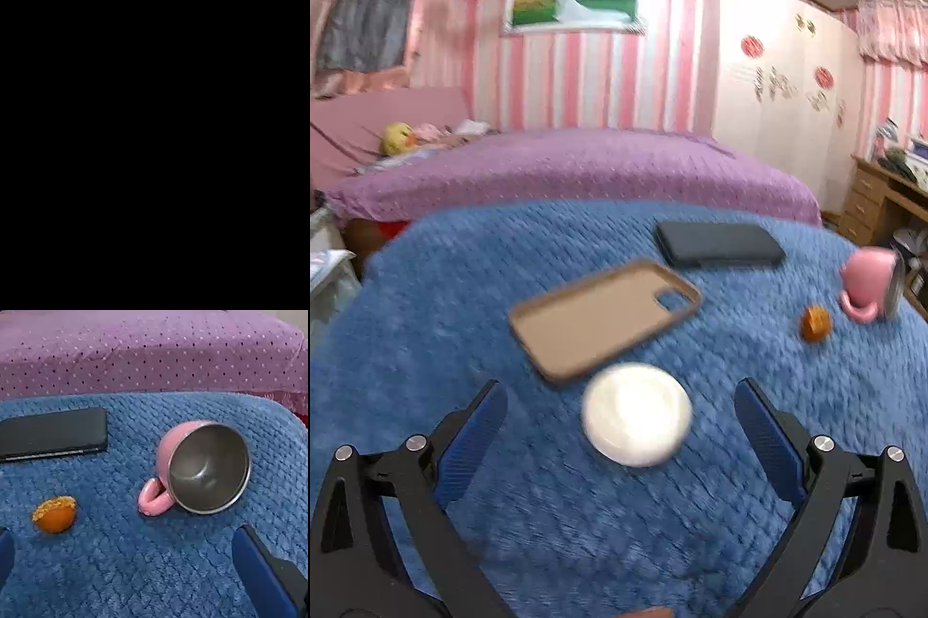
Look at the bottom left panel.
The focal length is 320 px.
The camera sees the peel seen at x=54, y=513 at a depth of 10 inches.
